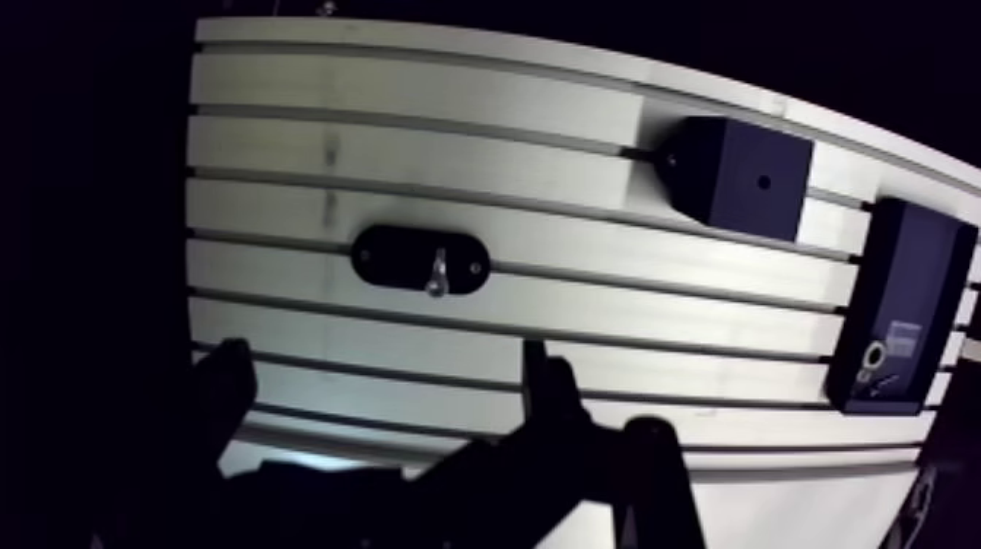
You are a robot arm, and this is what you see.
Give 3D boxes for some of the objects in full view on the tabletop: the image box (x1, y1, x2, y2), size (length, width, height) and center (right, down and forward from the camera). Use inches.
1. black box: [654, 117, 813, 241], [3.7, 2.8, 2.8], [6.8, -2.9, 14.8] in

